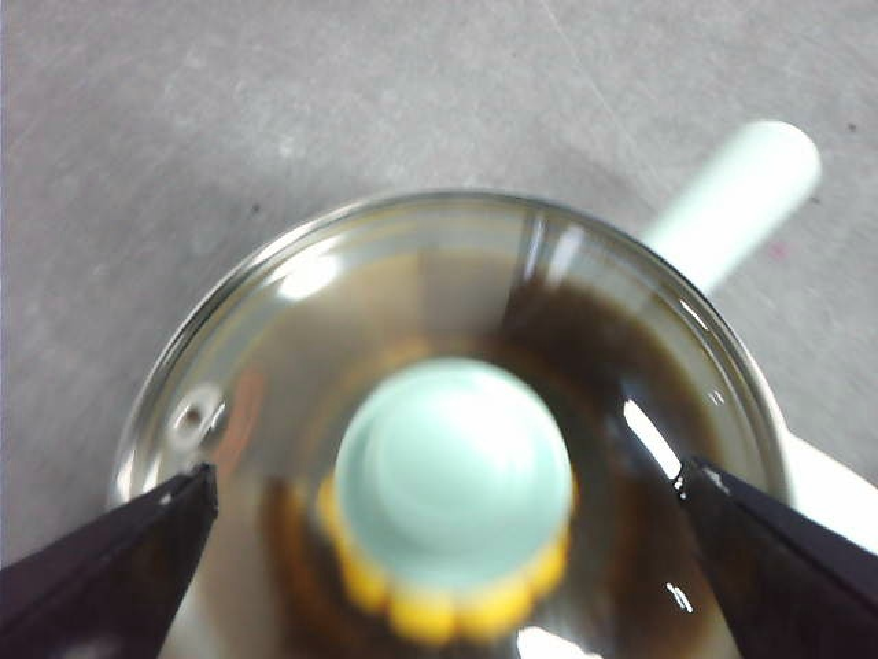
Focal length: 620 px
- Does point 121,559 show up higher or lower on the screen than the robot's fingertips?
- lower
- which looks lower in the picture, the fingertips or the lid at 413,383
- the fingertips
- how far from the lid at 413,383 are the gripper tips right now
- approximately 0.8 in
